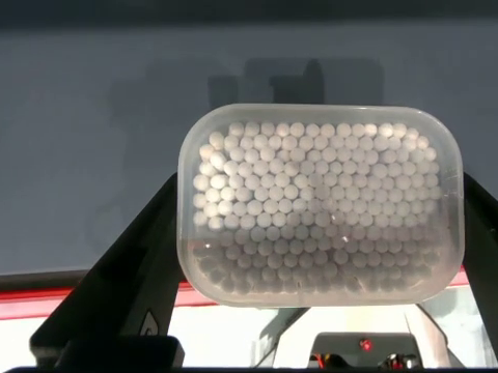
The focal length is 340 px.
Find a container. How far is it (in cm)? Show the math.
Pixel: (321, 185)
Edges: (177, 205), (463, 205)
Size in the image = 463 - 177 = 286 px
True size ≈ 8.9 cm
Depth = focal length * true size / size in the image = 340 * 8.9 / 286 = 10.6 cm
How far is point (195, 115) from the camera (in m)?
0.186
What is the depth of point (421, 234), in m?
0.107
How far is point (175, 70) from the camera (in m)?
0.188
